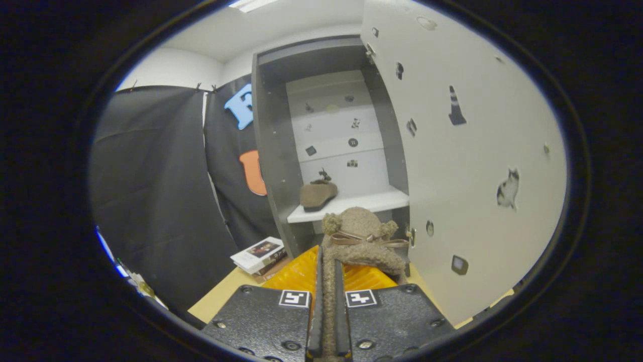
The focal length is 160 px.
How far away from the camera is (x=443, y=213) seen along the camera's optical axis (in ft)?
0.714

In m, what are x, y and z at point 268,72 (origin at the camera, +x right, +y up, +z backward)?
(-0.208, 0.469, -0.414)

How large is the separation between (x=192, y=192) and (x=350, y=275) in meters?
1.049

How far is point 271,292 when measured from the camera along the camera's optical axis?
64 mm

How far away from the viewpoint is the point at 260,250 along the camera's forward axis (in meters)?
0.596

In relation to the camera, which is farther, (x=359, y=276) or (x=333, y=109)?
(x=333, y=109)

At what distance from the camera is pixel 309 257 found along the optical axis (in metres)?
0.121

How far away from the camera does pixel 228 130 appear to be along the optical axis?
0.875m

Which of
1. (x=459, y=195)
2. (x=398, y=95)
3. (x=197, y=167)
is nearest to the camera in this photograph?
(x=459, y=195)

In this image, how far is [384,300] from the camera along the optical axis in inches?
2.27

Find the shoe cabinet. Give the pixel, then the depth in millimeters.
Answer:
(281, 151), 483 millimeters

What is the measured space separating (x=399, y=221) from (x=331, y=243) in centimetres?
46.6

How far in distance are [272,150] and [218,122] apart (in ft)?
2.790

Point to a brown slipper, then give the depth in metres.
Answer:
(363, 241), 0.131 metres

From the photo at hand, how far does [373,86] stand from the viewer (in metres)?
0.478

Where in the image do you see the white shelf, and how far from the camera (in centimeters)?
[371, 202], 44.8 centimeters

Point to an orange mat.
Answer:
(302, 274)

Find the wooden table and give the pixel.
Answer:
(221, 296)

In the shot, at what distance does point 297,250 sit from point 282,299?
414 mm

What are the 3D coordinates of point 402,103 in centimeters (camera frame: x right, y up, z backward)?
(15.8, 19.9, -27.4)

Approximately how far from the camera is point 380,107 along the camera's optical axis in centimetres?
49.8

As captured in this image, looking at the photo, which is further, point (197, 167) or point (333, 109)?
point (197, 167)
